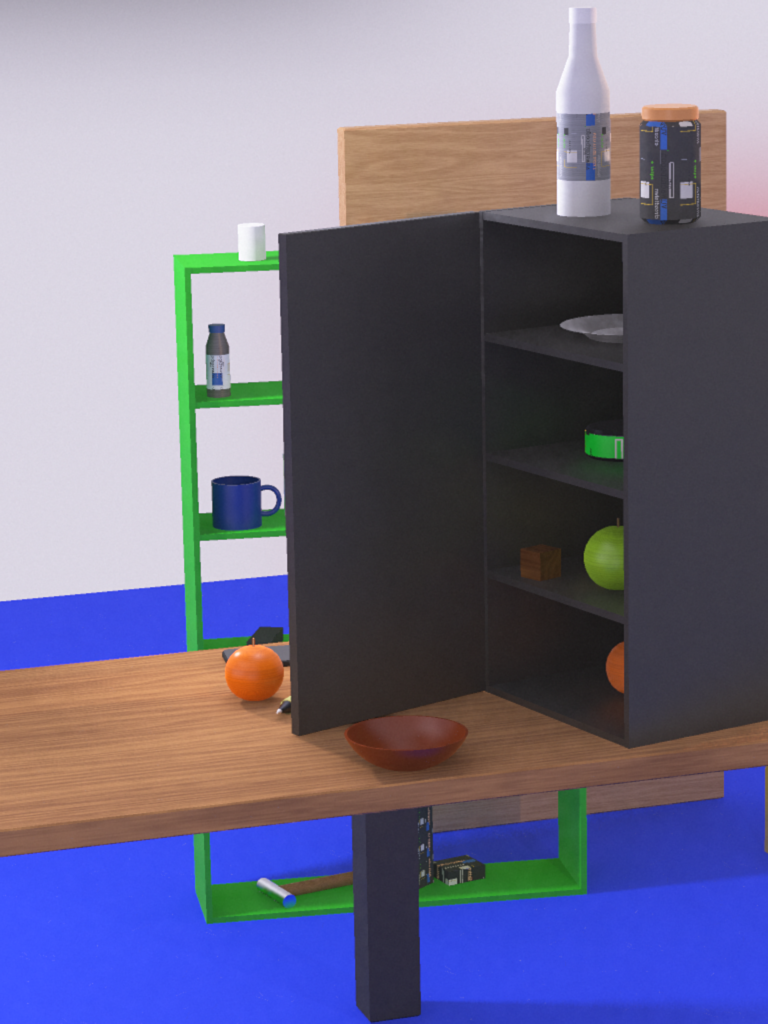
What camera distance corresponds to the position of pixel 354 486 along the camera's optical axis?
3412 millimetres

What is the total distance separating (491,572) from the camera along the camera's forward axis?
3548 millimetres

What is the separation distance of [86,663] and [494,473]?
59.2cm

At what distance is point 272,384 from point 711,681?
222.5 cm

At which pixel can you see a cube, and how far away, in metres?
(540, 562), 3.491 metres

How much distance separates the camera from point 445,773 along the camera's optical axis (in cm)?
327.4

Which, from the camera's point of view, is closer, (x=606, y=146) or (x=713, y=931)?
(x=606, y=146)

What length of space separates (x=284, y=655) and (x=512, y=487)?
1.285 feet

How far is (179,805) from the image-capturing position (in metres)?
3.182

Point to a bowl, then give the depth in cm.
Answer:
[406,741], 335.8 cm

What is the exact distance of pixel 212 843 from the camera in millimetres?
5993

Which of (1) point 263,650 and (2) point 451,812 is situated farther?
(2) point 451,812

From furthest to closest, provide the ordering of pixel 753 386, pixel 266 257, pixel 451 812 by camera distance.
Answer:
pixel 451 812 > pixel 266 257 > pixel 753 386

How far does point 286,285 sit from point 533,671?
606 millimetres

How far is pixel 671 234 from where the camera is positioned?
3.260 metres

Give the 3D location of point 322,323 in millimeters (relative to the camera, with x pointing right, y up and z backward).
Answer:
(-68, 209, -3347)

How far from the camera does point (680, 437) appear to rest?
3313 mm

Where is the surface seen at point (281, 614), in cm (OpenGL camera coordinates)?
(-26.4, -26.4, -780.3)

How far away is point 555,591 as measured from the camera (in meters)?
3.446
